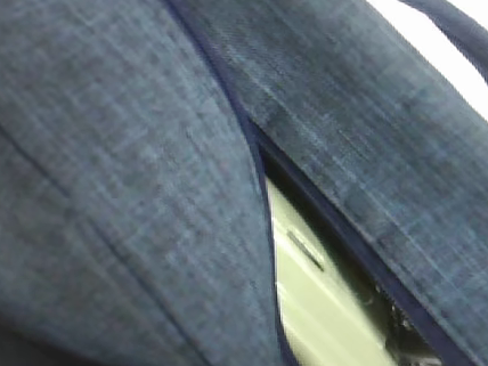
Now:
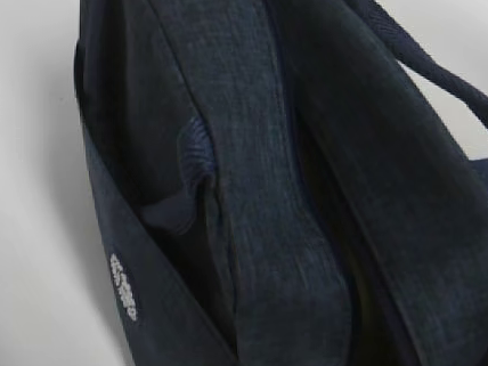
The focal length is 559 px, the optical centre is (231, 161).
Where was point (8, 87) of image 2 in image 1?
out of view
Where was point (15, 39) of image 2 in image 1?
out of view
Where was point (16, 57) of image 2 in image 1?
out of view
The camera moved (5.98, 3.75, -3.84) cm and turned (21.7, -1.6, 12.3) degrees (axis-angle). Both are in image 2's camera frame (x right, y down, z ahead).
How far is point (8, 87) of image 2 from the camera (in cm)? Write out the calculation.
Match in image 1: out of view, so can't triangulate
Depth ≈ 38.1 cm
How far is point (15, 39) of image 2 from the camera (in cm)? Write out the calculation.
Match in image 1: out of view, so can't triangulate
Depth ≈ 39.9 cm
